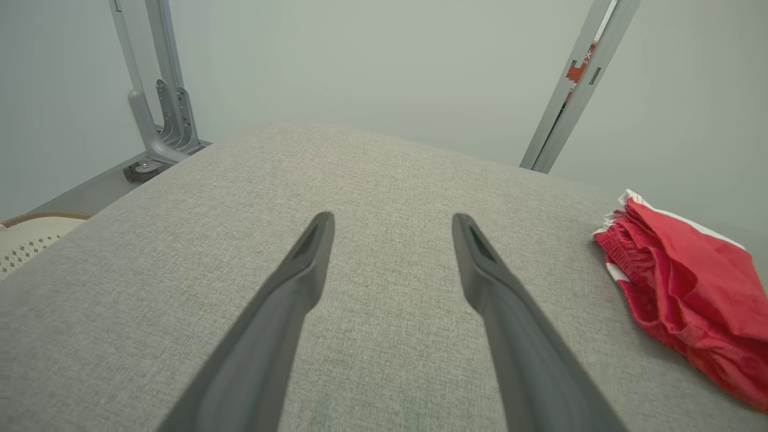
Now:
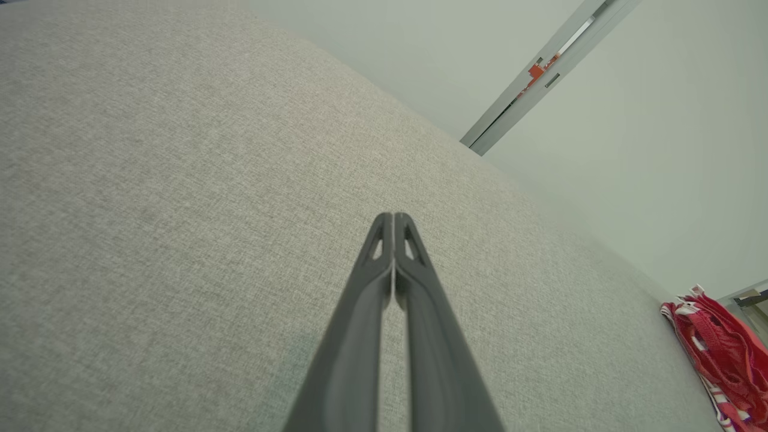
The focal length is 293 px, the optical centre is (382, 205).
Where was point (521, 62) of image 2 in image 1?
[557, 72]
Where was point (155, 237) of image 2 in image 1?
hidden
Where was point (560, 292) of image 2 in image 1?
hidden
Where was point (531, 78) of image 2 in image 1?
[572, 81]
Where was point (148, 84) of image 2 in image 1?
[256, 208]
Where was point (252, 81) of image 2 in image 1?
[324, 180]
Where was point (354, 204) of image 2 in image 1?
[432, 257]
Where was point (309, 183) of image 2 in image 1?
[389, 249]
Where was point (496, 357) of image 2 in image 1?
[624, 380]
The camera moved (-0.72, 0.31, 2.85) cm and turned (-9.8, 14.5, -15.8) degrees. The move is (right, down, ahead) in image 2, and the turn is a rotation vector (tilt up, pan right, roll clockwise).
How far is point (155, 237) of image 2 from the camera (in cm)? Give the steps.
Same point in image 1: hidden, so can't triangulate
Estimated depth ≈ 14.5 cm
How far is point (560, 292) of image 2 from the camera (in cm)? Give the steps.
Same point in image 1: hidden, so can't triangulate
Estimated depth ≈ 29.6 cm
